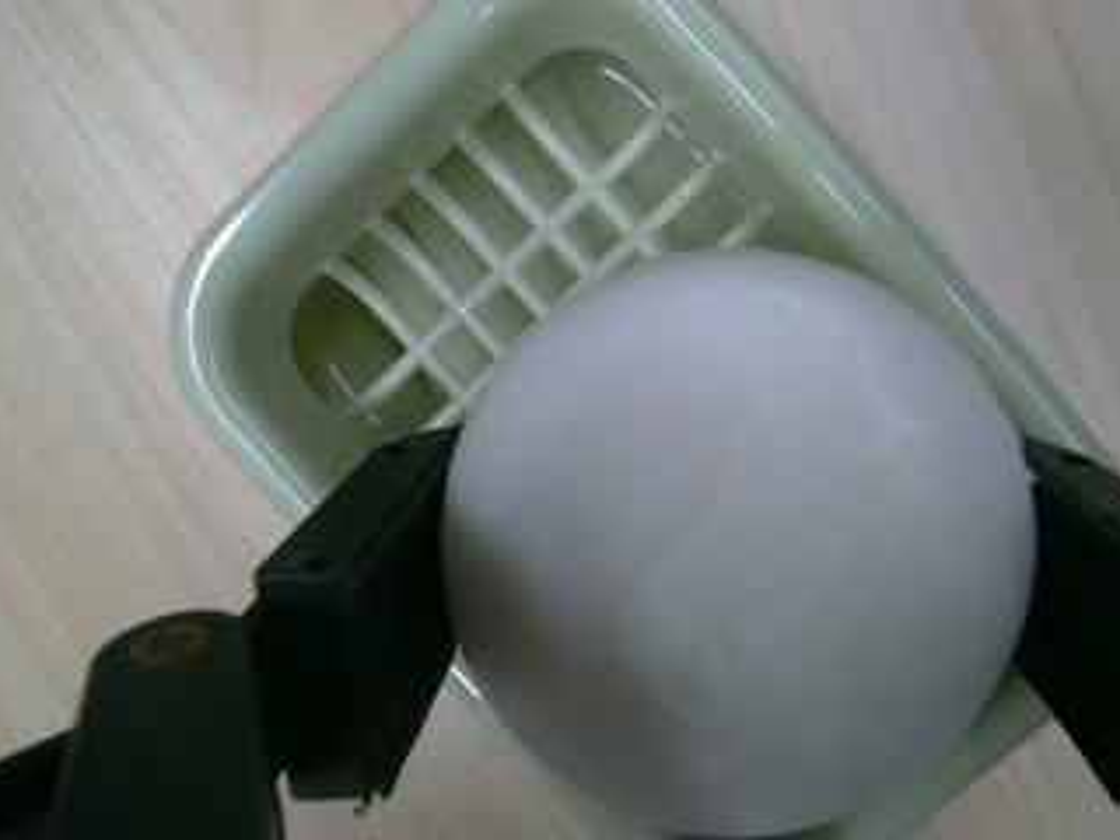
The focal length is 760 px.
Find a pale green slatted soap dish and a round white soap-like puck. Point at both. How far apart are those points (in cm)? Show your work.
Pale green slatted soap dish: pixel (568, 138), depth ≈ 11.5 cm
Round white soap-like puck: pixel (736, 537), depth ≈ 6.9 cm
Difference in the image plane ≈ 5.7 cm
Depth difference = 11.5 - 6.9 = 4.6 cm
Total distance = √(difference in the image plane² + depth difference²) = √(5.7² + 4.6²) = 7.3 cm
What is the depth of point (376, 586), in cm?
6.9
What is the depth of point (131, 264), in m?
0.129
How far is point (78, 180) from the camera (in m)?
0.128
